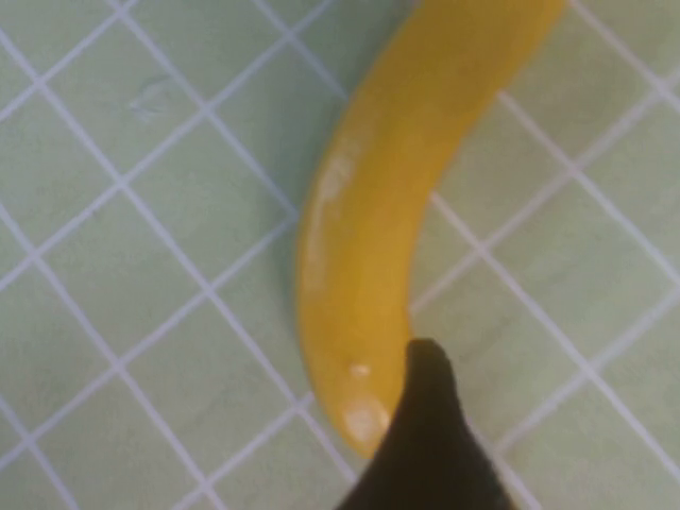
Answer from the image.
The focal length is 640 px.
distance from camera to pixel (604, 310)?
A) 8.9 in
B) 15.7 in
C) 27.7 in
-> A) 8.9 in
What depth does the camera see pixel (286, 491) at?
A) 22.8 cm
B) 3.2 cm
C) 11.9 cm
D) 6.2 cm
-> A) 22.8 cm
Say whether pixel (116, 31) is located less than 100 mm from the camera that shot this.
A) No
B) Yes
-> A) No
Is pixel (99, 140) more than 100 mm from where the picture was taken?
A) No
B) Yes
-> B) Yes
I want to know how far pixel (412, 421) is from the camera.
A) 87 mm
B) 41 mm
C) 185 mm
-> A) 87 mm
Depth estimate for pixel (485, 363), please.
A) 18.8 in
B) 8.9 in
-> B) 8.9 in
